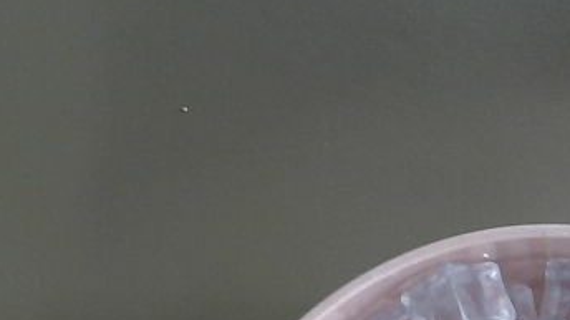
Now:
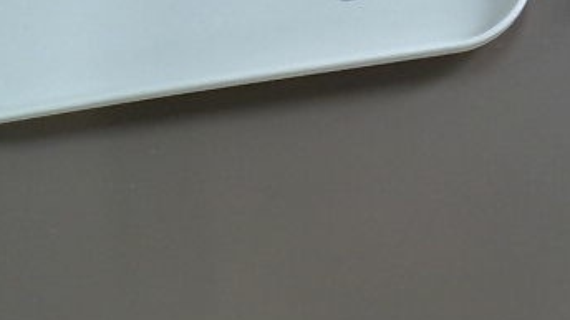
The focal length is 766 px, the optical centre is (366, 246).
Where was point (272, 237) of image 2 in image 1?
out of view
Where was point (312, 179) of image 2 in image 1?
out of view
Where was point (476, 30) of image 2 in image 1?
out of view
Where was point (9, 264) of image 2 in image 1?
out of view
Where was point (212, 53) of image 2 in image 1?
out of view
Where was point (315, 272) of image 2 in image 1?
out of view
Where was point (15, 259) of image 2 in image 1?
out of view
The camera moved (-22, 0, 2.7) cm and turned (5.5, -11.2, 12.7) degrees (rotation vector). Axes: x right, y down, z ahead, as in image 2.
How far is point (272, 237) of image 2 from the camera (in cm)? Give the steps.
Same point in image 1: out of view, so can't triangulate
Depth by eye ≈ 34.6 cm
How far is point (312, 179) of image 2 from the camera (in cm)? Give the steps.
Same point in image 1: out of view, so can't triangulate
Depth by eye ≈ 34.5 cm
